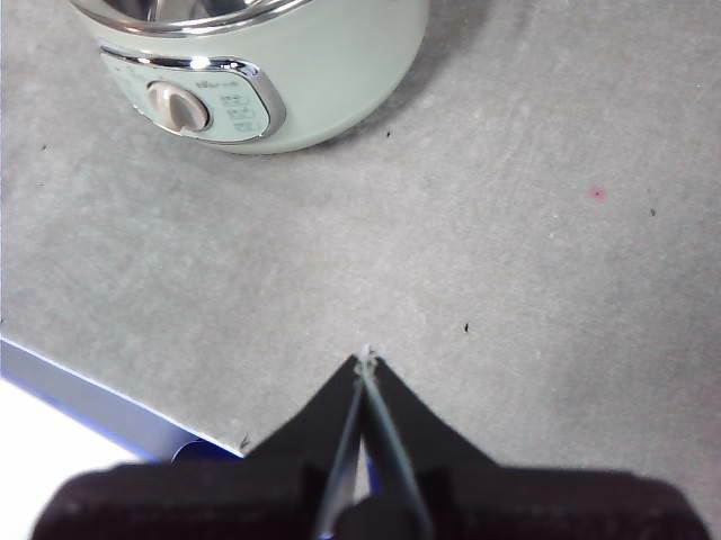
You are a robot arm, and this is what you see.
farther of point (126, 41) and point (334, 204) ... point (334, 204)
camera range to point (158, 386) ... 14 inches
estimated depth of point (216, 404) ... 13 inches
point (519, 401) distance from lens ... 12 inches
point (178, 156) distance from point (519, 401) ... 13 inches
point (523, 187) observed depth ... 14 inches
point (178, 156) distance to camera ... 16 inches
